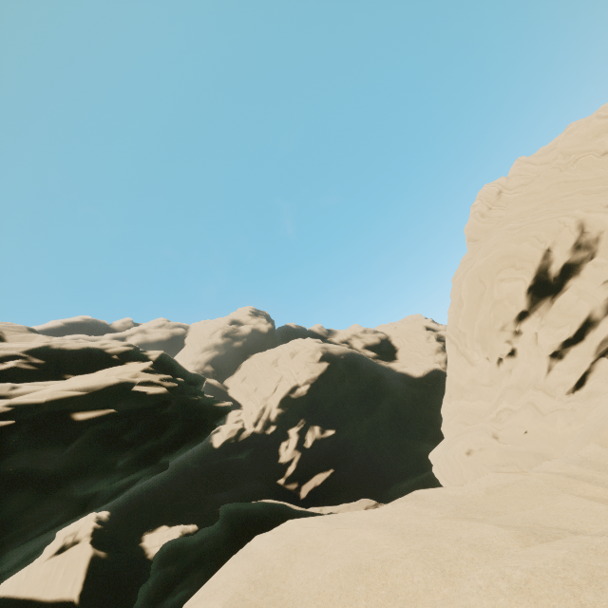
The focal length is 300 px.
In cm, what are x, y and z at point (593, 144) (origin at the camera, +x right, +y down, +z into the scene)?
(3223, -1773, 3388)

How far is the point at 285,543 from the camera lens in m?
2.35

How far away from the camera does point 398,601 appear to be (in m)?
1.58

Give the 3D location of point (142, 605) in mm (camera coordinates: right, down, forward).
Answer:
(-9507, 17704, 17844)

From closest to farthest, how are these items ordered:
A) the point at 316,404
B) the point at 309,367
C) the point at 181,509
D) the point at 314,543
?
the point at 314,543
the point at 181,509
the point at 316,404
the point at 309,367

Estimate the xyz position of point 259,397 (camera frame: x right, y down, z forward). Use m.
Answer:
(-8.51, 18.02, 58.53)

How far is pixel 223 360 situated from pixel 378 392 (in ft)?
124

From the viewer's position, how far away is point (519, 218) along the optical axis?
3506 cm

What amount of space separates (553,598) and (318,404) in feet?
196

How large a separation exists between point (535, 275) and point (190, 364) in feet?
219

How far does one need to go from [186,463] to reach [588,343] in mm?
54130

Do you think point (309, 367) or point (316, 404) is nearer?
point (316, 404)

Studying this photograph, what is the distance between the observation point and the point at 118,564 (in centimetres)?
3042

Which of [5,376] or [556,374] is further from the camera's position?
[556,374]

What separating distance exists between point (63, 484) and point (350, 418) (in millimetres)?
55016

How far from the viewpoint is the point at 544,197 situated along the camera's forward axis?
35094 mm

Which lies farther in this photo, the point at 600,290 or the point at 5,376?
the point at 600,290

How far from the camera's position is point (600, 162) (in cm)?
3259

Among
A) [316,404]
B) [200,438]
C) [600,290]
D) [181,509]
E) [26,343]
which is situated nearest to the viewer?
[200,438]

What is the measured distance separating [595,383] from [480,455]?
1120 centimetres

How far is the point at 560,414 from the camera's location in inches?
961

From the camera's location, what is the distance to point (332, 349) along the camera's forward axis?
229 feet

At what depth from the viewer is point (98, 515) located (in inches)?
1374
